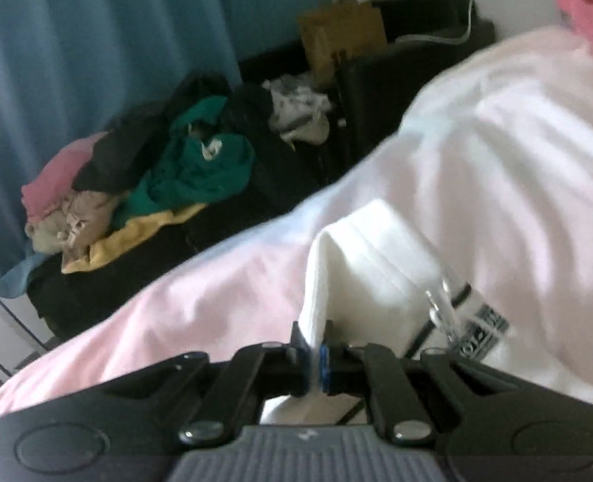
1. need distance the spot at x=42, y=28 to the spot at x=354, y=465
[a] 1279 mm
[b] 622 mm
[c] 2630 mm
[a]
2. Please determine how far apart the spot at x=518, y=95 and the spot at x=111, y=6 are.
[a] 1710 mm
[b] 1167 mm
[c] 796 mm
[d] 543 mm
[b]
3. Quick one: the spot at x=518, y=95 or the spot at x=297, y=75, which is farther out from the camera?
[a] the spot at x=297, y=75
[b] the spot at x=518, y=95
[a]
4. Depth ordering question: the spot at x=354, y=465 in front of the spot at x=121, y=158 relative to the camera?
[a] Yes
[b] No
[a]
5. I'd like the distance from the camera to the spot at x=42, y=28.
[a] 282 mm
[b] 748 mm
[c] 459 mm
[b]
